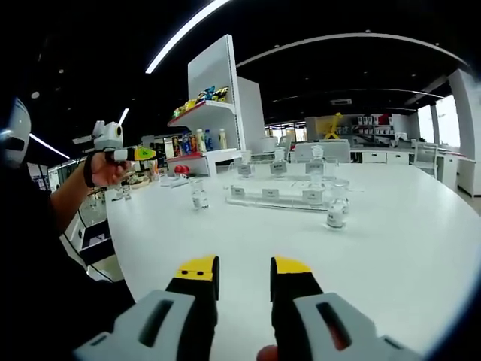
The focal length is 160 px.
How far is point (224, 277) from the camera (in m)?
0.19
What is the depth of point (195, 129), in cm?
152.2
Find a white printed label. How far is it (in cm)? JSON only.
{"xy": [271, 195], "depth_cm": 42.2}
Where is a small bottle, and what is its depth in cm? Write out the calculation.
Pixel: (199, 195)
Edge pixels: (196, 179), (201, 208)
Size in pixels = √((201 − 196)² + (208 − 179)²) = 29 px
Physical size ≈ 8.8 cm
Depth = focal length × physical size ÷ size in pixels = 160 × 8.8 ÷ 29 = 48.6 cm
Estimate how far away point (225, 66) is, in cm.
113.4
